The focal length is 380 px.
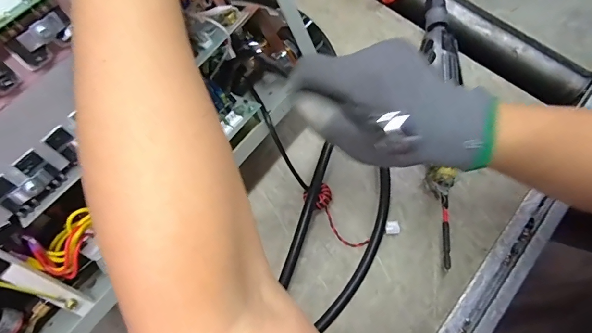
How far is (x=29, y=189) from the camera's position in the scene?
0.24m

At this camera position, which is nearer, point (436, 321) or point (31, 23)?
point (31, 23)

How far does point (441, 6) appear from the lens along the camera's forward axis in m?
0.44

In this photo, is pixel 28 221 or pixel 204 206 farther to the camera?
pixel 28 221

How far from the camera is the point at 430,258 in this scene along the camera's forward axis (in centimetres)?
38.1

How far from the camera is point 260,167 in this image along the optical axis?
1.342 ft

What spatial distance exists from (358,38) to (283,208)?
0.23 m

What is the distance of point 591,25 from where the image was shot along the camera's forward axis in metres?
0.47

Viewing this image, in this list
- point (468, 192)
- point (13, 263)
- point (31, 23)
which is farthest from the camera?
point (468, 192)

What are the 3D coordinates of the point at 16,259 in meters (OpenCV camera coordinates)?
(-0.190, 0.063, 0.256)

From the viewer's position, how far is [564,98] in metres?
0.49

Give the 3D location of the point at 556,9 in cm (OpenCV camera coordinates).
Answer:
(32.6, -19.6, 47.1)

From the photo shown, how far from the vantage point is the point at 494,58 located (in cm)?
50.5

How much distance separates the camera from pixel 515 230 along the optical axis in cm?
39.2

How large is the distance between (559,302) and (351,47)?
396 mm

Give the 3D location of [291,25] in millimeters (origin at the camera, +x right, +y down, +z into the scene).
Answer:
(-4, -121, 323)

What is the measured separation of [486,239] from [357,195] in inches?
5.42

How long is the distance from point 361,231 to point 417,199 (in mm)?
69

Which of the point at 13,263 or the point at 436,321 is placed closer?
the point at 13,263

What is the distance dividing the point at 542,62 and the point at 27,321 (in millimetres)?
602

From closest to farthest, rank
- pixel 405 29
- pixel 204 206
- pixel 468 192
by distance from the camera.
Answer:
pixel 204 206 → pixel 468 192 → pixel 405 29

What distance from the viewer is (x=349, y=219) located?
39.8 centimetres

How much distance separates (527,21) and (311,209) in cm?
36.0
